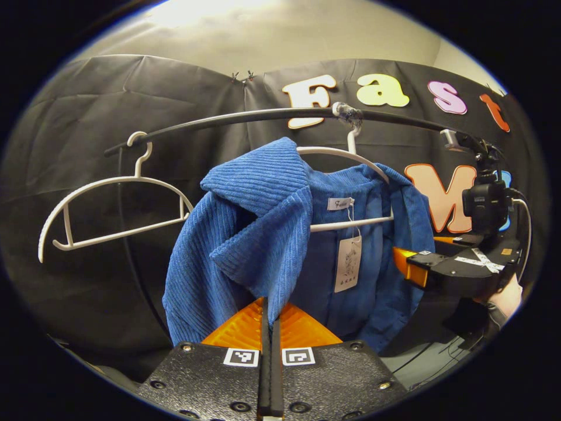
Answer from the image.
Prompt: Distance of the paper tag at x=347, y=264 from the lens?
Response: around 224 mm

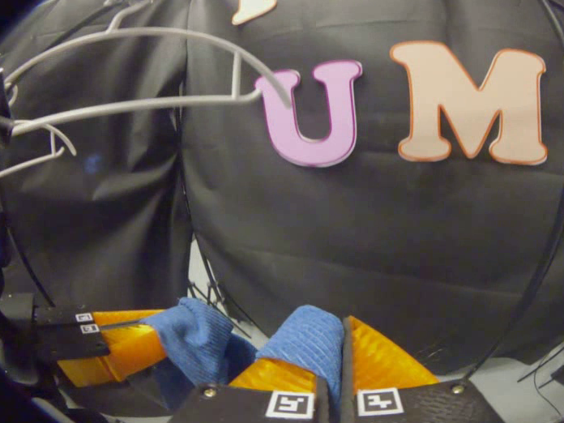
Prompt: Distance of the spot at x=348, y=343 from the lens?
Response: around 101 mm

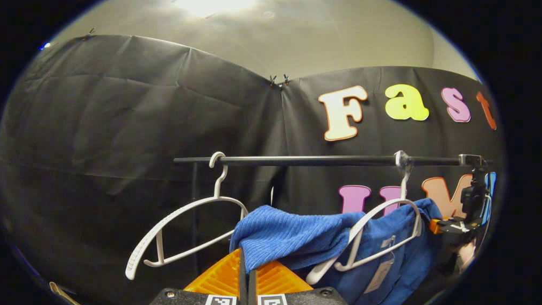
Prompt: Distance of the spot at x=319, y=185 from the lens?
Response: around 809 mm

